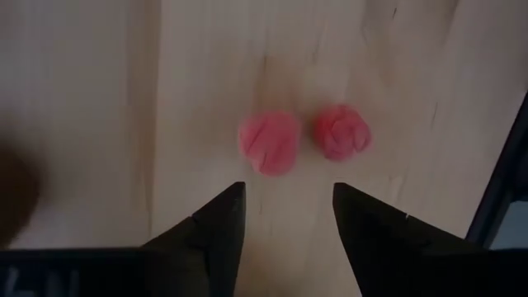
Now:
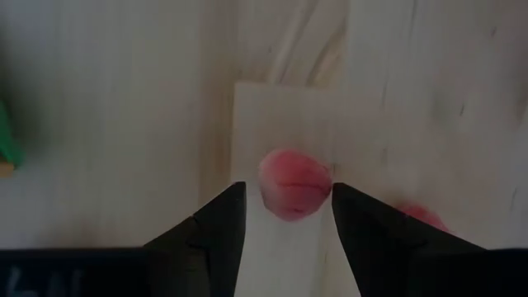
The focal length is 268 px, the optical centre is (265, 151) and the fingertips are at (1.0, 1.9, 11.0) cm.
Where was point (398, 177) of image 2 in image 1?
[323, 78]
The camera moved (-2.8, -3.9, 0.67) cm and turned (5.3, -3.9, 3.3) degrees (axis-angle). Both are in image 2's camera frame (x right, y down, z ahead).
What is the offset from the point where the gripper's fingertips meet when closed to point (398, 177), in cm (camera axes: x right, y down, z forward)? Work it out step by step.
Same point in image 1: (323, 78)
Lens distortion: small
With the camera's turn undone = (323, 78) rotated by (-5.3, 3.9, -3.3) degrees = (337, 99)
Shift in y = 99 − 177 = -78 px
Pixels from centre = 99 − 151 = -52 px
Depth = (focal length × move down − pixels from centre × move ahead) ÷ shift = (268 × (-3.9) − (-52) × 0.67) ÷ (-78) = (-1045.2 − (-34.84)) ÷ (-78) = -1010.36 ÷ (-78) = 13.0 cm
Right of the camera = (x − centre x) × depth ÷ focal length = (398 − 265) × 13.0 ÷ 268 = 6.5 cm
Down from the camera = (y − centre y) × depth ÷ focal length = (177 − 151) × 13.0 ÷ 268 = 1.3 cm
Offset = (right, down, depth) − fingertips = (6.5, 1.3, 13.0) − (1.0, 1.9, 11.0) = (5.5, -0.6, 2.0) cm
Between the fingers? no
